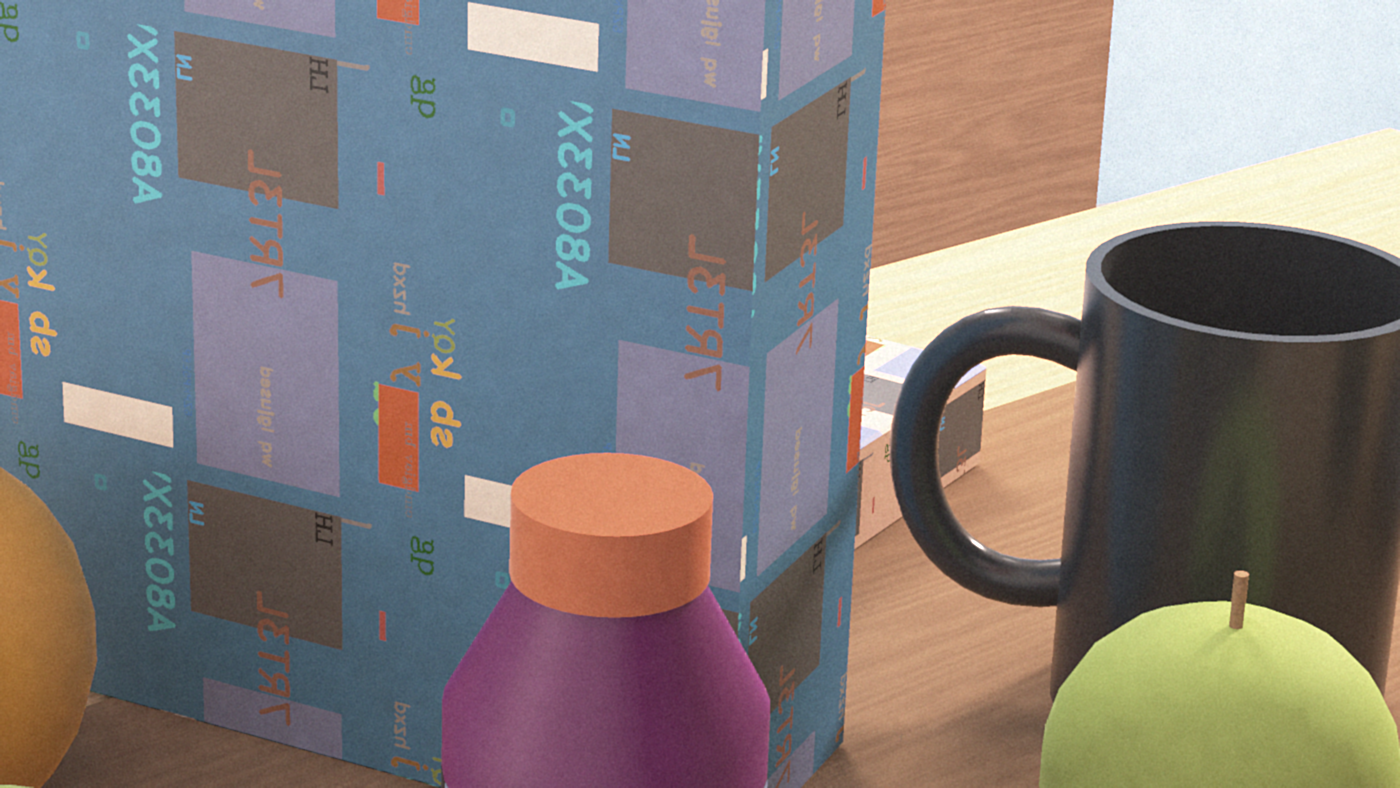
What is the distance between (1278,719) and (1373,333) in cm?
9.2

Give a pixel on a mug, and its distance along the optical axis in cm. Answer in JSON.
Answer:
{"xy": [1195, 436], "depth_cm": 61.0}

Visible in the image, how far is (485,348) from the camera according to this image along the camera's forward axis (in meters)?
0.581

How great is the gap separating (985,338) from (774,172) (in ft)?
0.338

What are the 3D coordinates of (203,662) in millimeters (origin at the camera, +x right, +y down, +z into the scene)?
(-98, 53, 636)

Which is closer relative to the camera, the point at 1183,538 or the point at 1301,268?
the point at 1183,538

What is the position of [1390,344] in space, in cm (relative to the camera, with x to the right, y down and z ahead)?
(13.0, -0.9, 60.6)

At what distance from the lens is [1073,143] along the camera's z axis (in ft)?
11.746

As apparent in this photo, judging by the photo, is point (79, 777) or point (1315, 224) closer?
point (79, 777)

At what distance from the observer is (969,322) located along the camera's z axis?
643mm

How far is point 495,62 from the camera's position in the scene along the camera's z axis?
56.0 centimetres

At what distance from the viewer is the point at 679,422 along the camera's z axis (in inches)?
22.38

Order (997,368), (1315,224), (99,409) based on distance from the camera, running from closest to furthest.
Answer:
(99,409), (997,368), (1315,224)

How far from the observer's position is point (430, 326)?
0.585 metres

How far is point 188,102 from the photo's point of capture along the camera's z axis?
23.29 inches

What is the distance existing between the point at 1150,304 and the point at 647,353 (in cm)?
13.8

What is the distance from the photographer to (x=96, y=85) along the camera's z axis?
0.600m

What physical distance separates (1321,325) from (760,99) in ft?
0.563
